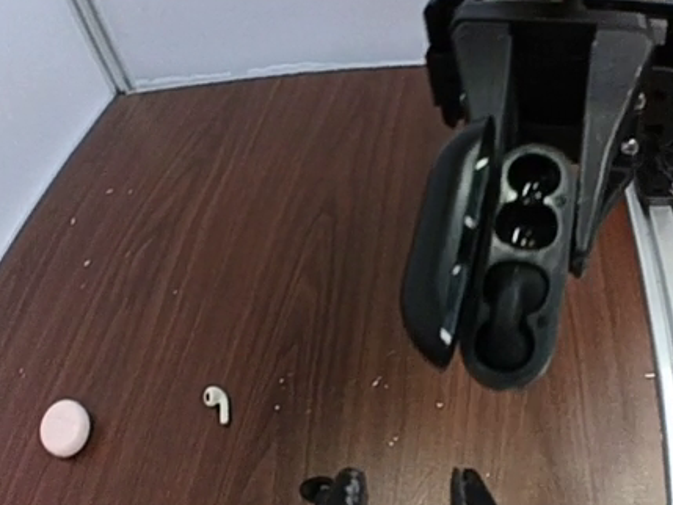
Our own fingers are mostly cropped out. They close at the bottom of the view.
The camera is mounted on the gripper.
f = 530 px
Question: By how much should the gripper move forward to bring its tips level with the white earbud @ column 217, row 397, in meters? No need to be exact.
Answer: 0.22 meters

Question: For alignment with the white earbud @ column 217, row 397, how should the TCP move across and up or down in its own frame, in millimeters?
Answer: left by 144 millimeters / down by 189 millimeters

